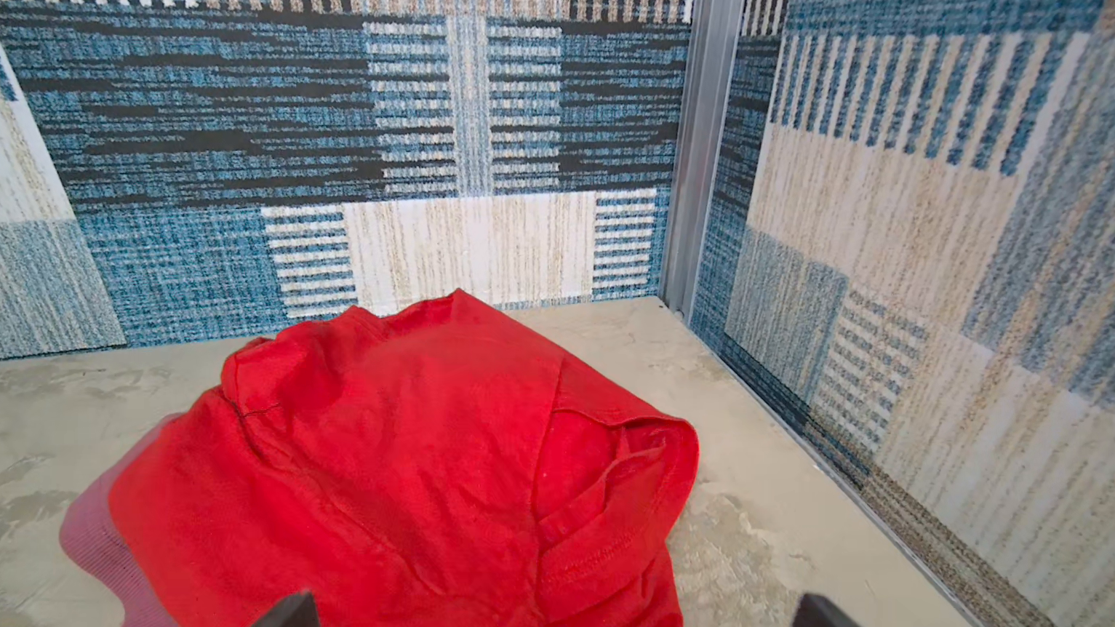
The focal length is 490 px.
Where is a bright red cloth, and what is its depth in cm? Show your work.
Location: (408, 495)
Opposite edges: (68, 509), (672, 567)
Span in pixels = sqrt((672 - 68)^2 + (567 - 509)^2) = 607 px
Real span ≈ 30.4 cm
Depth = focal length * real span / span in pixels = 490 * 30.4 / 607 = 24.5 cm
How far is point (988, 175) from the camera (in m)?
0.27
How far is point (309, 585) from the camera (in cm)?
19.6
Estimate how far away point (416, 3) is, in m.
0.41
